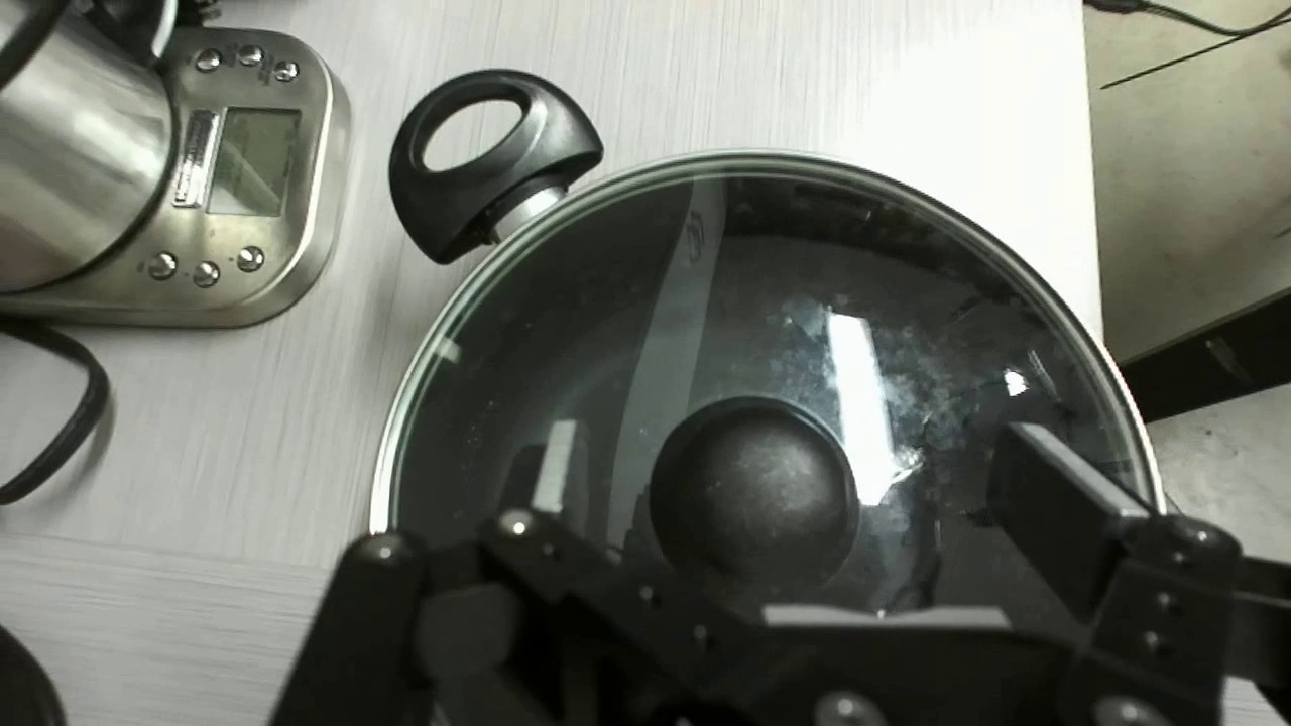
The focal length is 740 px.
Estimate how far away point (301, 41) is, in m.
0.45
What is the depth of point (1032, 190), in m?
0.38
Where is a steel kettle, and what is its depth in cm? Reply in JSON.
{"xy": [76, 162], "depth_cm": 34.3}
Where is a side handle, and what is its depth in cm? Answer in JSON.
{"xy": [474, 197], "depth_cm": 27.9}
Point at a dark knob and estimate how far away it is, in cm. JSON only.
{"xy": [752, 494], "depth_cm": 21.1}
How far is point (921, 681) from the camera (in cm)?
8.8
